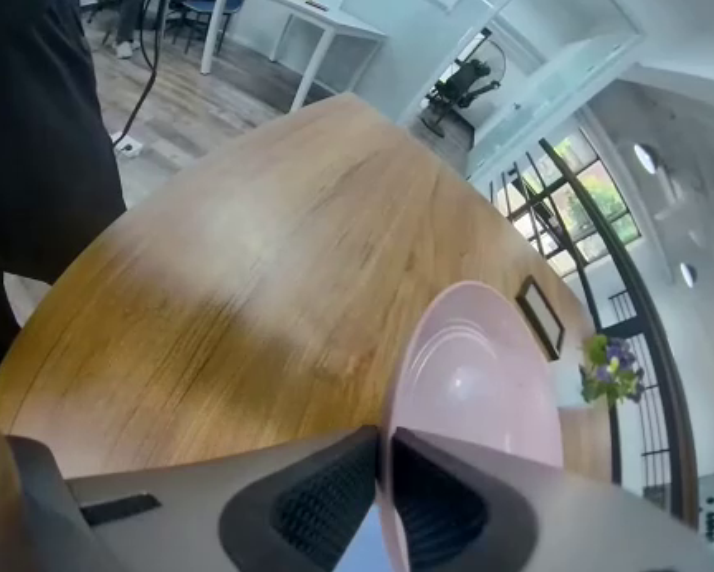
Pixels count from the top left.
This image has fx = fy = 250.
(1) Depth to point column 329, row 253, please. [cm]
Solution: 26.1 cm
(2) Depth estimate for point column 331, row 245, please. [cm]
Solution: 26.6 cm
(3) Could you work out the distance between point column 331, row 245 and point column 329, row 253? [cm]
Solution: 1.1 cm
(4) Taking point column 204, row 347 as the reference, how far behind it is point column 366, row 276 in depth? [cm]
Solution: 9.9 cm
